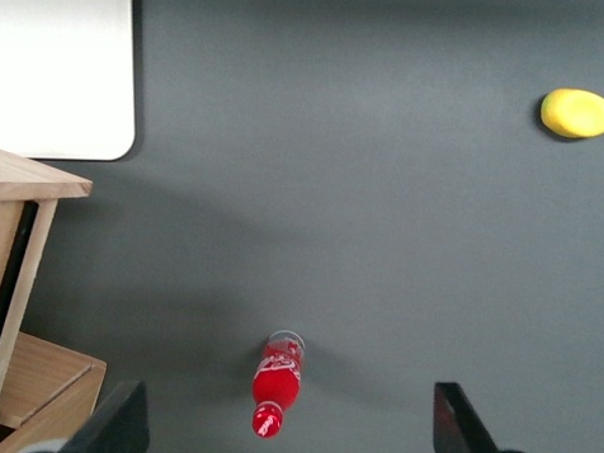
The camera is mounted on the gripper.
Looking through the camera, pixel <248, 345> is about 653 mm away.
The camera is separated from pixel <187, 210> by 634 mm.
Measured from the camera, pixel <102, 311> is 659 mm away.
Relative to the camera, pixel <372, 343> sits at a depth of 643 mm.
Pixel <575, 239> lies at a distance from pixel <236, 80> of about 473 mm.
